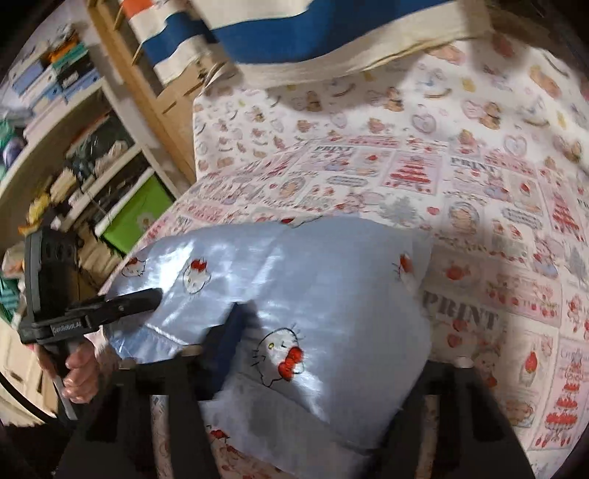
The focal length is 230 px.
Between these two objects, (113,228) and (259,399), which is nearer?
(259,399)

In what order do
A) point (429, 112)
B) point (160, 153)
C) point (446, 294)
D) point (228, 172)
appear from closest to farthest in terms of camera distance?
1. point (446, 294)
2. point (429, 112)
3. point (228, 172)
4. point (160, 153)

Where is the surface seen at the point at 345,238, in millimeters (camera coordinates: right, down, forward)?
(26, -5, 114)

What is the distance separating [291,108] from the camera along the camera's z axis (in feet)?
1.064

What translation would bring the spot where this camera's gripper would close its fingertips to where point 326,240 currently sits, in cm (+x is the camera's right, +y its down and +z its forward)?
(1.5, -4.1, -1.1)

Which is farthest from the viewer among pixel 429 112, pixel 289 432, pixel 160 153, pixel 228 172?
pixel 160 153

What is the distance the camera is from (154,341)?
131 mm

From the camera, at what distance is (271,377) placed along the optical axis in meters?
0.086

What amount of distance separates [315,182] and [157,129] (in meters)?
1.196

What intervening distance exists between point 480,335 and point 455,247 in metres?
0.064

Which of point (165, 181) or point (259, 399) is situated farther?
point (165, 181)

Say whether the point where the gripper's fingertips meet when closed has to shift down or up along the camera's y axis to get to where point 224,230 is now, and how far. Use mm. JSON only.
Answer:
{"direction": "up", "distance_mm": 50}

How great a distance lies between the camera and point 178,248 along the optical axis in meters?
0.177

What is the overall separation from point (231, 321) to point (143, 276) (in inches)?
5.67

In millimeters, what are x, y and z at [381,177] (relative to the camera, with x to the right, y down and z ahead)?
(83, -68, 199)

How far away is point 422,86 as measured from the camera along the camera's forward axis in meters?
0.184

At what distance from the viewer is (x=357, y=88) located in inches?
9.39

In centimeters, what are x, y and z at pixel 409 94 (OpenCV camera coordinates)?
(14.2, -19.0, 20.5)

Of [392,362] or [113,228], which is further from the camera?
[113,228]

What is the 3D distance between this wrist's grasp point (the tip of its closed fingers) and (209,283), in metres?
0.059

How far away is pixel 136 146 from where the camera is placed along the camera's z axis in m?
0.840

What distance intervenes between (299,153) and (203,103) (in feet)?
1.059

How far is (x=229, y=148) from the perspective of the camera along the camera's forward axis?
1.685ft

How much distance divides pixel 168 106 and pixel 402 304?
3.807 ft

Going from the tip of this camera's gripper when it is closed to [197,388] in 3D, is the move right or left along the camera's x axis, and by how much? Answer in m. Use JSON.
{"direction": "left", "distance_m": 0.036}

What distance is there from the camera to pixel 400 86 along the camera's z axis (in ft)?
0.666

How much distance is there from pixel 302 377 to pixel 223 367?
0.032m
